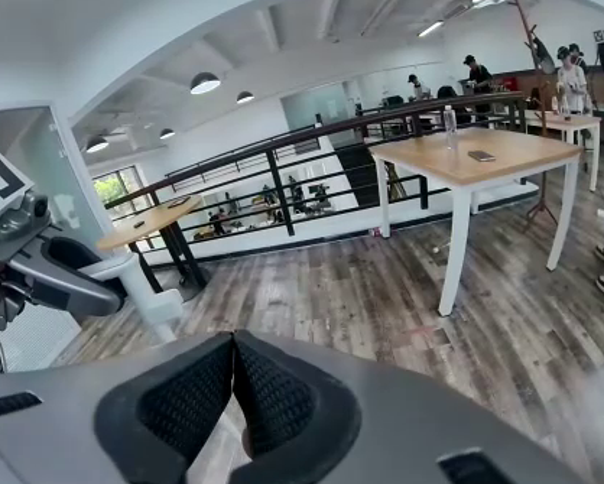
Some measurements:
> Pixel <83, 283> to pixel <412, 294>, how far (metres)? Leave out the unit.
1.52
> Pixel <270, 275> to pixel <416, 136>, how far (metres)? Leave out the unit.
1.67
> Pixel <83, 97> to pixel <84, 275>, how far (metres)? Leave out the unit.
2.82
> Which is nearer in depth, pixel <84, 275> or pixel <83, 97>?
pixel <84, 275>
